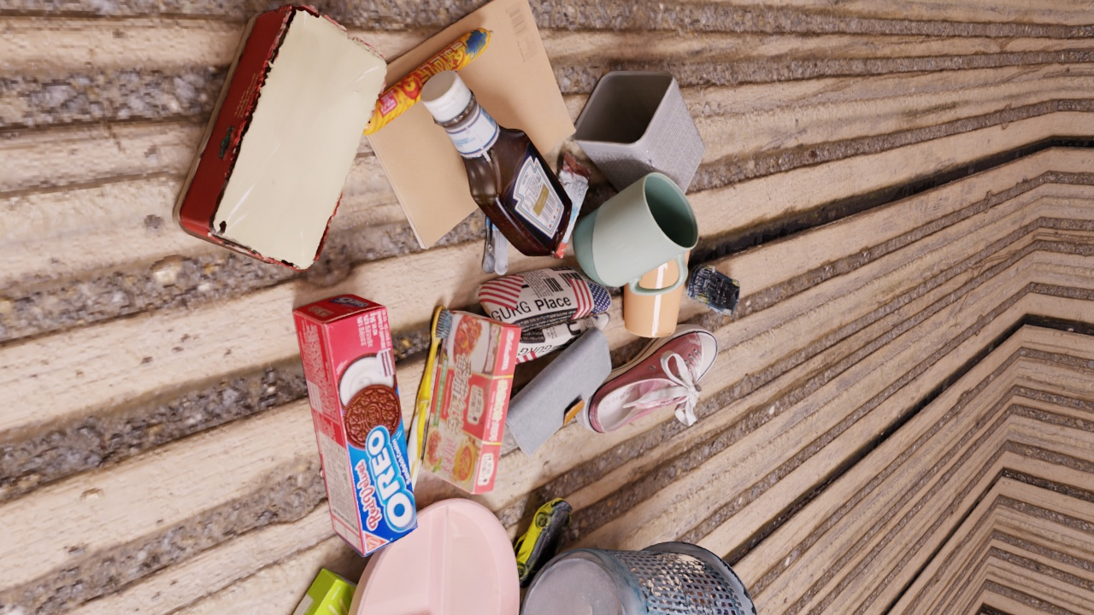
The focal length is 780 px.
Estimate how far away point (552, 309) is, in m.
0.746
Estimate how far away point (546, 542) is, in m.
0.828
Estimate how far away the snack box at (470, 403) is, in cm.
70.9
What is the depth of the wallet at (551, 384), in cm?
79.3
